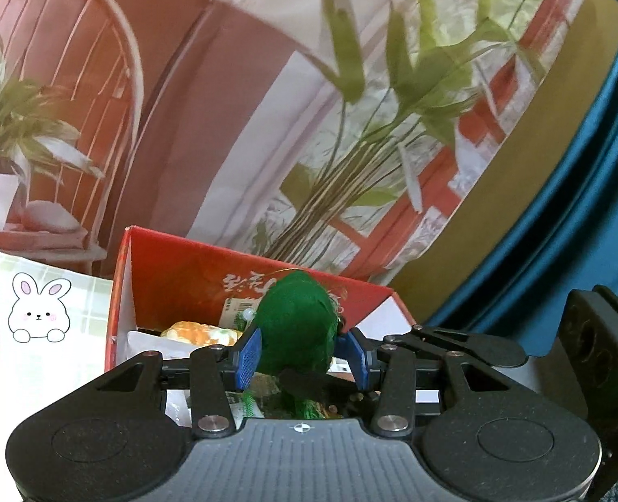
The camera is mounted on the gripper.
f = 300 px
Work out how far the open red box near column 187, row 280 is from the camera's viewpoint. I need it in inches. 9.4 in
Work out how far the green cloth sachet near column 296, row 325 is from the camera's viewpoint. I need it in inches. 5.3 in
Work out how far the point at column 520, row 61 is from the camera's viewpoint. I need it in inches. 13.0 in
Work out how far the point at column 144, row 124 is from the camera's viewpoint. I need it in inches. 10.6 in
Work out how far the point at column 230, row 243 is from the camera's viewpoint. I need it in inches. 17.3 in
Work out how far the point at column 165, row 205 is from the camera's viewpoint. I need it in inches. 13.8 in
